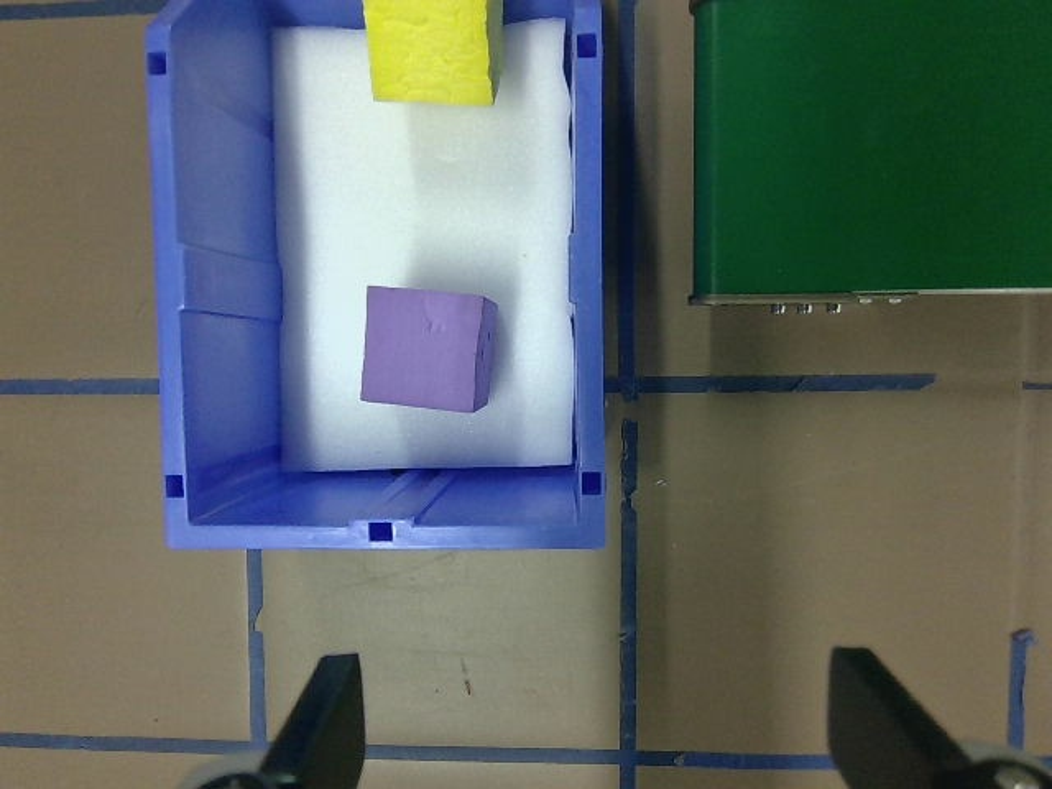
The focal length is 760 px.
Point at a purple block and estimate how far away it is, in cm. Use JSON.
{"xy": [428, 347], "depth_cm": 39.1}
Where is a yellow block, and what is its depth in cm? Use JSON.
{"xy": [431, 53], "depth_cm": 37.3}
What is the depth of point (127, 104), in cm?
47.5
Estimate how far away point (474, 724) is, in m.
0.484
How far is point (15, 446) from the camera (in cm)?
49.4
